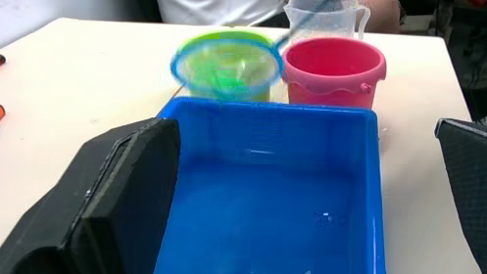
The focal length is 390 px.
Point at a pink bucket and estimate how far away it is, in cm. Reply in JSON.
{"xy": [333, 58], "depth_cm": 44.3}
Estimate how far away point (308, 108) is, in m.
0.340
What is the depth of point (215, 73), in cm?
40.9
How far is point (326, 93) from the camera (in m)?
0.370
